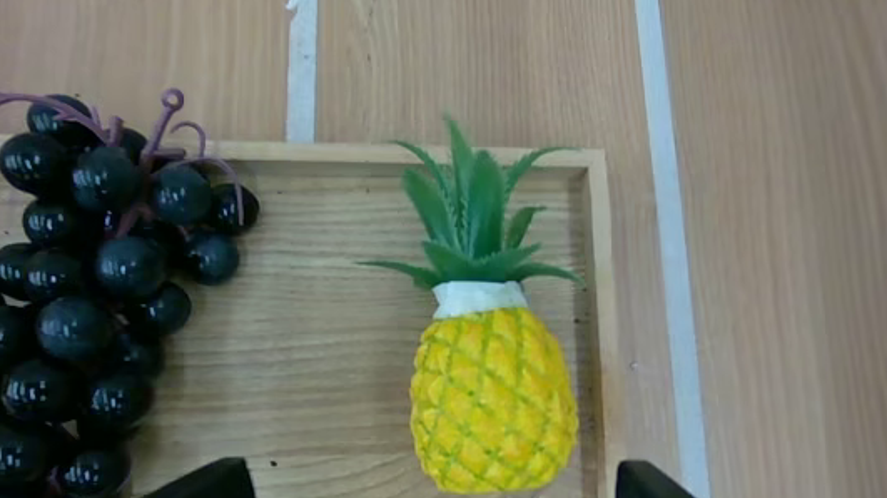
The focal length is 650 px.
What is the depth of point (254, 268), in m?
0.26
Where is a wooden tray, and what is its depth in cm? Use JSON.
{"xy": [329, 355], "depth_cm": 26.0}
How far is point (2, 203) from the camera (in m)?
0.26
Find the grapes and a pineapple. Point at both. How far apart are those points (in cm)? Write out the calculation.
Grapes: at (86, 308), depth ≈ 20.6 cm
Pineapple: at (488, 391), depth ≈ 20.6 cm
Offset in the image plane ≈ 13.1 cm
Depth offset = 20.6 - 20.6 = 0.0 cm
Total distance = √(offset in the image plane² + depth offset²) = √(13.1² + 0.0²) = 13.1 cm
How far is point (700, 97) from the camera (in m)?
0.31
